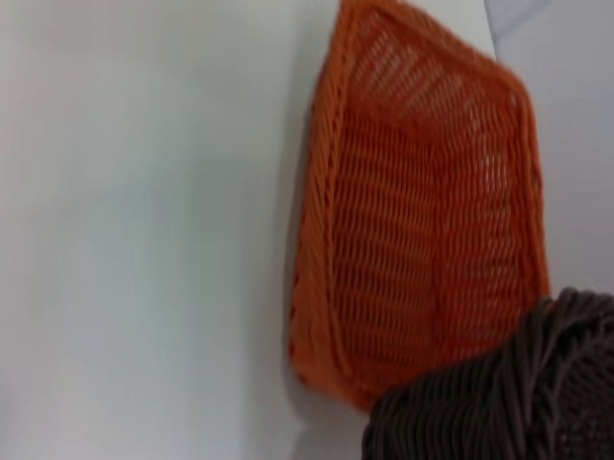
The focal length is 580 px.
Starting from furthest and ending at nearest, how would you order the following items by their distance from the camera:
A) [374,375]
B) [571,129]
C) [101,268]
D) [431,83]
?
[571,129], [431,83], [374,375], [101,268]

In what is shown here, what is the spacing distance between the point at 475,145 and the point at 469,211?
2.50 inches

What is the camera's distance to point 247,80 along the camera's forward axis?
44.7 centimetres

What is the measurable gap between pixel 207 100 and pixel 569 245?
1.269ft

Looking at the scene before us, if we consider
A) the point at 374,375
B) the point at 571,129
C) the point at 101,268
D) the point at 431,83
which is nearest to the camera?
the point at 101,268

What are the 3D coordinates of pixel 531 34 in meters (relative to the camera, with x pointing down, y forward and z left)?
(-0.222, 0.659, -0.245)

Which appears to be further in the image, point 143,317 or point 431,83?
point 431,83

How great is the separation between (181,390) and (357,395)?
10.4 centimetres

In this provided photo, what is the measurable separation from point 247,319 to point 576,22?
19.00 inches

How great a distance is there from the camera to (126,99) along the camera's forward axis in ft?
1.258

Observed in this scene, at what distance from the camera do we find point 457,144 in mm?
534

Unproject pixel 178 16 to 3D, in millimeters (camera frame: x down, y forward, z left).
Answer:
(-157, 429, 98)

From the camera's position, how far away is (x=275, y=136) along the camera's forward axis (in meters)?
0.445

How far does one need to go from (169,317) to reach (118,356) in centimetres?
3.7

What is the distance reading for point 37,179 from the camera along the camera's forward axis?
0.337 m

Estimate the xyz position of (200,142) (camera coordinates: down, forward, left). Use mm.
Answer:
(-62, 405, 79)

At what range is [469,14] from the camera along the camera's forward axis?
2.138 feet

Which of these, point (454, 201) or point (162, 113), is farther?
point (454, 201)

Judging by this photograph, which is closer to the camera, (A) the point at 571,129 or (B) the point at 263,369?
(B) the point at 263,369

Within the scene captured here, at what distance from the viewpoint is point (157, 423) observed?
332mm

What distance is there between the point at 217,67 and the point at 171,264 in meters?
0.160

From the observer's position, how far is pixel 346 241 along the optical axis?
17.47 inches

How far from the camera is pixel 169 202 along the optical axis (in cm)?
37.8
